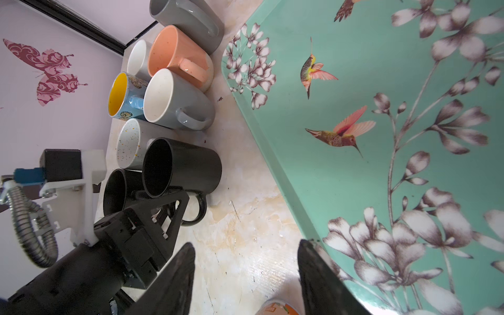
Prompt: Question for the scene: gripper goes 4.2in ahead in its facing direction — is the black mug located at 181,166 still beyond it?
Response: Yes

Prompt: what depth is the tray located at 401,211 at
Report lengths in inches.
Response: 6.6in

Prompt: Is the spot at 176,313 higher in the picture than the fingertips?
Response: No

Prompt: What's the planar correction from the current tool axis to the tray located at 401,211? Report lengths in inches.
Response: Right: 5.9in / down: 1.5in

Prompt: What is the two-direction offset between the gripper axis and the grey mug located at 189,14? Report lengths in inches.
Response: Left: 3.4in / up: 5.6in

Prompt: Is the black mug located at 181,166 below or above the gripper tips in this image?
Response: Above

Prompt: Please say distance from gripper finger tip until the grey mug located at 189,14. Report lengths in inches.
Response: 13.3in

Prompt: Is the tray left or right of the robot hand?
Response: Right

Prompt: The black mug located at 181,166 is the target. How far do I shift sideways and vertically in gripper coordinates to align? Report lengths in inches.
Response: Left: 3.3in / down: 1.6in

